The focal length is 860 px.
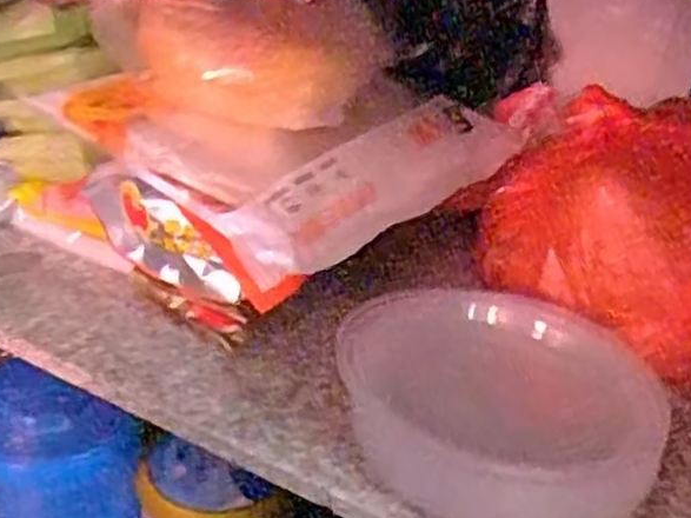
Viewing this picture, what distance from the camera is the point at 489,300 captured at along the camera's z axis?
1.776 feet

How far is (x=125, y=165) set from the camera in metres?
0.545

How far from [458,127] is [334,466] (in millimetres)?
311

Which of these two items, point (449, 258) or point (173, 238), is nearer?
point (173, 238)

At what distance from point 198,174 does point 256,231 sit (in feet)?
0.185

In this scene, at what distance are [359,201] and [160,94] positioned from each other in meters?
0.146

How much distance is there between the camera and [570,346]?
20.28 inches

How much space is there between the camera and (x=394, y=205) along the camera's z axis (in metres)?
0.560

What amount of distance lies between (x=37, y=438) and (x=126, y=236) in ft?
0.700

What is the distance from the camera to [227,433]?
0.496 m

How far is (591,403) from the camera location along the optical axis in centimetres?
49.4

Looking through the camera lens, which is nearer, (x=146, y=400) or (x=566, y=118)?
(x=146, y=400)

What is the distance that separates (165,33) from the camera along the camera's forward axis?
22.16 inches

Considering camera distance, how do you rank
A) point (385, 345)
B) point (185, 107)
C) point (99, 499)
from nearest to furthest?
point (385, 345)
point (185, 107)
point (99, 499)

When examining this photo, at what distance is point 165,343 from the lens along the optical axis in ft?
1.868

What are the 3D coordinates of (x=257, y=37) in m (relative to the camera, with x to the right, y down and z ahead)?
(-0.055, -0.140, 0.549)

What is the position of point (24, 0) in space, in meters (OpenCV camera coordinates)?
(-0.219, -0.177, 0.603)

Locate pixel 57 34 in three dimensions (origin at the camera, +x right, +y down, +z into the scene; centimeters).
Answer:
(-19.7, -15.4, 60.2)

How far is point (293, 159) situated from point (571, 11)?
77.3 centimetres

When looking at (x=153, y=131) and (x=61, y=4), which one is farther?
(x=61, y=4)

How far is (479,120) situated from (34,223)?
352 millimetres

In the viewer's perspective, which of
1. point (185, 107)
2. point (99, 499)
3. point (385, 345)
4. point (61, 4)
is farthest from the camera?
point (99, 499)

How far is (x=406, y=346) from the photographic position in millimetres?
501
